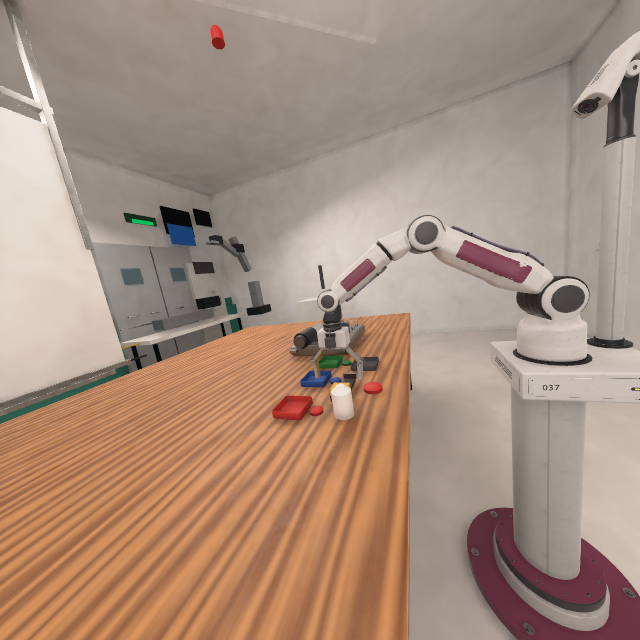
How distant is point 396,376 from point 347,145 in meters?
4.23

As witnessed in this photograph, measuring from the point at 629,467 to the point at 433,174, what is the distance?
3756 millimetres

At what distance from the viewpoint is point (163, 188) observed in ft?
13.41

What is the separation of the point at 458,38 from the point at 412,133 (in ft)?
4.00

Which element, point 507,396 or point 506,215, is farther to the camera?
point 506,215

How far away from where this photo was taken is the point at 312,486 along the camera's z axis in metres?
0.53

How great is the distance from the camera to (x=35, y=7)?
1585mm

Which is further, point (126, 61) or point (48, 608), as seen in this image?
point (126, 61)

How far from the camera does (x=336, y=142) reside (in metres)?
3.77

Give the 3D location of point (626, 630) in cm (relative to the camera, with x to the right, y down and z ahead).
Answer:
(91.2, 92.4, 70.3)

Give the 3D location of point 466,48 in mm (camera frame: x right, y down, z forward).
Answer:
(1511, -2800, 2435)

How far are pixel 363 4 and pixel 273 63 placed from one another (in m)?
0.88

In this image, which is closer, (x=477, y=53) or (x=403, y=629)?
(x=403, y=629)

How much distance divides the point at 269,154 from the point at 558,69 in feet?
12.64

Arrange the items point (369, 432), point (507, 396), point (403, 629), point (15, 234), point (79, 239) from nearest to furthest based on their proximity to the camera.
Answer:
1. point (403, 629)
2. point (369, 432)
3. point (15, 234)
4. point (79, 239)
5. point (507, 396)

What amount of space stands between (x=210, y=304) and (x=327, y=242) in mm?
2333

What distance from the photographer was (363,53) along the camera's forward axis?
2.31m

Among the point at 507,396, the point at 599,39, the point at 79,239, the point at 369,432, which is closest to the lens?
the point at 369,432

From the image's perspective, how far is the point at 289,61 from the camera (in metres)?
2.26

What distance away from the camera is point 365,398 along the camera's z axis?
0.85 metres

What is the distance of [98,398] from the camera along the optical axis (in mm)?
1294

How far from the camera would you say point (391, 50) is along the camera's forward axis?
2321mm

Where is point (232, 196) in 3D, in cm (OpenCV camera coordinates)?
(-178.3, -251.7, 481.0)
